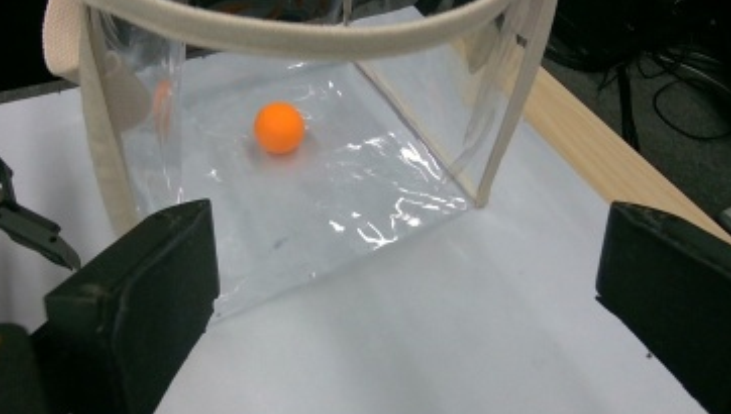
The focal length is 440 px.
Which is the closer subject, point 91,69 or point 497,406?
point 91,69

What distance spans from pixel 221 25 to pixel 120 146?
8.0cm

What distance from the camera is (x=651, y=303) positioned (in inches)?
3.13

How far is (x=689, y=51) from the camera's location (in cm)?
158.4

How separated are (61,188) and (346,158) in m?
0.217

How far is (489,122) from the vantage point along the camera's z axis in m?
0.290

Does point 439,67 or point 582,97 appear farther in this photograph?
point 582,97

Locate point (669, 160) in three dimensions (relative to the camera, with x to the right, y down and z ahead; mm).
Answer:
(910, -139, 1290)

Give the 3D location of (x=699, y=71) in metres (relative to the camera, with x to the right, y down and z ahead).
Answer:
(1.189, -0.481, 1.519)

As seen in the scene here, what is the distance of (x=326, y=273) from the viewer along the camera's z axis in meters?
0.309

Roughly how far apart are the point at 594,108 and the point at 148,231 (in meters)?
1.567

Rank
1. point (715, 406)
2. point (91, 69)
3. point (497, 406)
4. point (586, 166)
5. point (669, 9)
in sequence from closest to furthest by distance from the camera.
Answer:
point (715, 406)
point (91, 69)
point (497, 406)
point (586, 166)
point (669, 9)

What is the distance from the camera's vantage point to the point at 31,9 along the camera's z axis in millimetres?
1072

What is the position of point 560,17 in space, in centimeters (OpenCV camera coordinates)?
(67.8, -66.1, 149.0)

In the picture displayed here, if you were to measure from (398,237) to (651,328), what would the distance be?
0.825ft

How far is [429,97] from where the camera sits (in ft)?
1.348

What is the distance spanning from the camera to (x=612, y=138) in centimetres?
43.6

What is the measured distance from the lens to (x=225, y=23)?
11.5 cm

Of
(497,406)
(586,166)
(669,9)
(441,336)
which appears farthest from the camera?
(669,9)

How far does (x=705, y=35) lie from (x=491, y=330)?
1922 mm

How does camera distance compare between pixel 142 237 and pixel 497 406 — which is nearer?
pixel 142 237

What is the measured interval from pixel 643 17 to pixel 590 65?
258 millimetres

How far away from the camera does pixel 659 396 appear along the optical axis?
279mm
